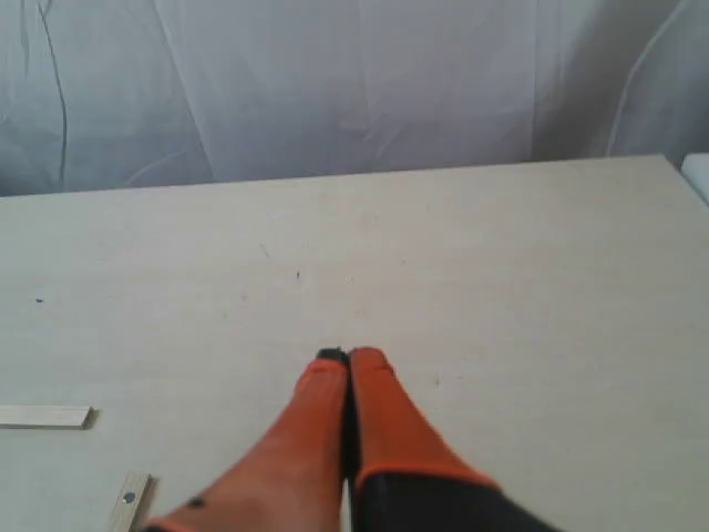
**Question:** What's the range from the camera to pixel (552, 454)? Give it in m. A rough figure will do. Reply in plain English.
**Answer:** 0.40 m from the camera.

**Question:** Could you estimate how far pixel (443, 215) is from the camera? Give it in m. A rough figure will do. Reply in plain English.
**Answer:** The camera is 0.61 m from pixel (443, 215).

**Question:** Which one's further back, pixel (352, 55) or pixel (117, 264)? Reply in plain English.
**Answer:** Farther: pixel (352, 55)

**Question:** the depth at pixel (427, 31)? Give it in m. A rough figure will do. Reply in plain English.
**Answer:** I'd estimate 0.67 m.

